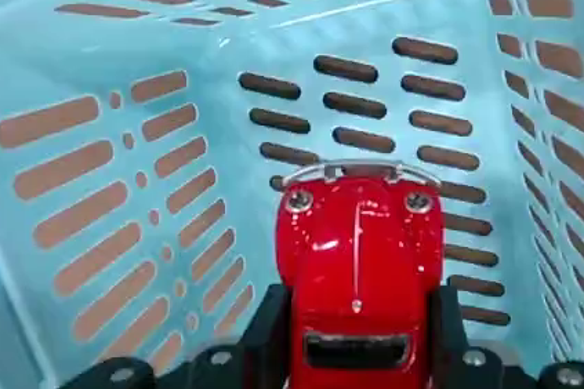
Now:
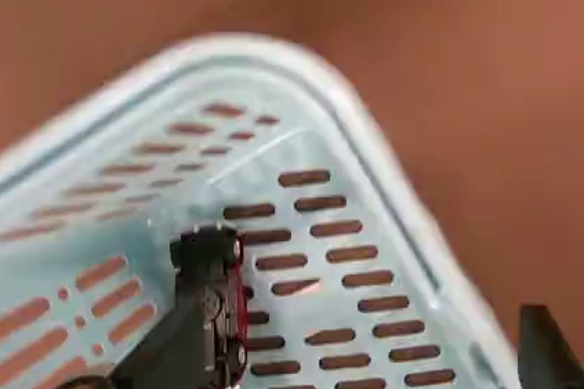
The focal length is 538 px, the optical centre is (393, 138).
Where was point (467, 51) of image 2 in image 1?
out of view
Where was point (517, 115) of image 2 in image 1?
out of view
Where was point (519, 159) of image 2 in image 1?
out of view
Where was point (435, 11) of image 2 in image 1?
out of view
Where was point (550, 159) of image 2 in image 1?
out of view
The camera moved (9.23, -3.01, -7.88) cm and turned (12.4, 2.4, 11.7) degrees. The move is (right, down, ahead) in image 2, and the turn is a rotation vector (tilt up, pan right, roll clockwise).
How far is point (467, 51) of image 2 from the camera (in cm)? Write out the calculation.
Match in image 1: out of view, so can't triangulate
Estimated depth ~ 38.5 cm
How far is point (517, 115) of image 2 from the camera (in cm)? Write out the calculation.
Match in image 1: out of view, so can't triangulate
Estimated depth ~ 38.7 cm
